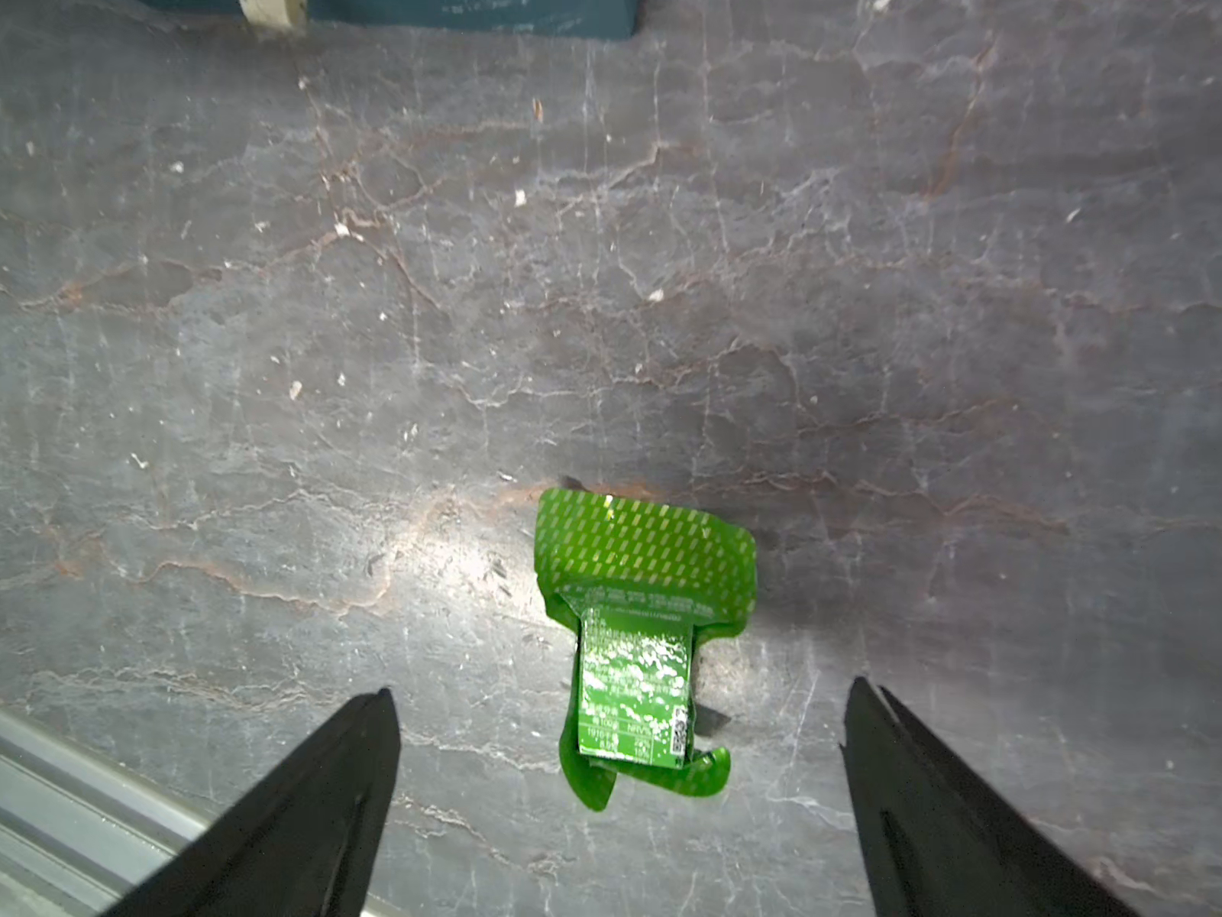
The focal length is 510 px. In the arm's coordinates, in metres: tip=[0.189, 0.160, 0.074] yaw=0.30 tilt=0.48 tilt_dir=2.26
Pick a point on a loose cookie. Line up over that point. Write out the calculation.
Loose cookie: at (636, 636)
Going straight down, the gripper lands at: (648, 640)
Error right in the picture ≈ -0.003 m
Error up in the picture ≈ 0.001 m
Picture right, in the arm's axes = (cos(yaw), sin(yaw)) = (cos(0.30), sin(0.30)) = (0.955, 0.296)
Picture up, in the arm's axes = (-sin(yaw), cos(yaw)) = (-0.296, 0.955)
Move = error right × picture right + error up × picture up = -0.003 × (0.955, 0.296) + 0.001 × (-0.296, 0.955) = (-0.003, 0.000) m
Goal = tip + move = (0.189, 0.160) + (-0.003, 0.000) = (0.186, 0.160) m
Length of the move = √((-0.003)² + 0.000²) = 0.003 m
Lined up already (within 0.02 m)? 0.003 < 0.02, so yes
